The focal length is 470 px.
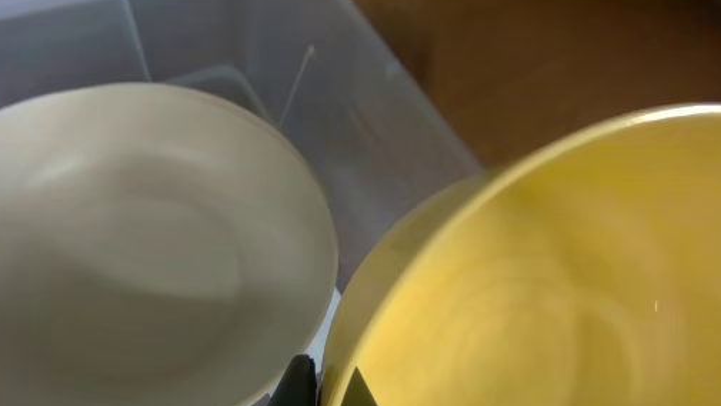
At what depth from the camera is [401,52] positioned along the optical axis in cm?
43.6

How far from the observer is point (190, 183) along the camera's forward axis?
0.29 m

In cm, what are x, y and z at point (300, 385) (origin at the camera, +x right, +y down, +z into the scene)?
(-1.0, 3.1, 7.7)

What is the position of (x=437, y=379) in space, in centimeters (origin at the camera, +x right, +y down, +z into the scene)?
(2.3, 5.3, 13.8)

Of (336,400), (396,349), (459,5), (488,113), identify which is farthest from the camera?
(459,5)

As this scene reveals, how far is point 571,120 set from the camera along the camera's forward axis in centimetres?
45.2

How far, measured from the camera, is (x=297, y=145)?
13.95 inches

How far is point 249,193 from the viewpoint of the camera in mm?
286

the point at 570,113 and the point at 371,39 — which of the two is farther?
the point at 570,113

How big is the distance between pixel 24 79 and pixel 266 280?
0.19m

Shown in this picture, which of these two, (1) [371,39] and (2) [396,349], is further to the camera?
(1) [371,39]

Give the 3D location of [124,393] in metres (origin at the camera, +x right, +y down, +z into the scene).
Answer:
(-0.114, 0.093, 0.214)

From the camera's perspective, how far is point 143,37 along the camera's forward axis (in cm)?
29.8

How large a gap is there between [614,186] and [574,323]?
0.05 m

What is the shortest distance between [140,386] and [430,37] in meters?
0.39

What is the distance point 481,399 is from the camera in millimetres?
146

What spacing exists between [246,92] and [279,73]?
46mm

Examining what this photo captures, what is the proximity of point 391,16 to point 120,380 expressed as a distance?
15.29 inches

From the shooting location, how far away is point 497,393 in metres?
0.15

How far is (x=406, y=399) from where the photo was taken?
13.2 centimetres

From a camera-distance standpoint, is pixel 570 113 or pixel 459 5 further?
pixel 459 5

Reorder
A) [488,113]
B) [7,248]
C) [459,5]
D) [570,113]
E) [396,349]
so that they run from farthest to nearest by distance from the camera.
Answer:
[459,5]
[570,113]
[488,113]
[7,248]
[396,349]

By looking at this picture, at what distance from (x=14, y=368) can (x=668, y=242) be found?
0.26m
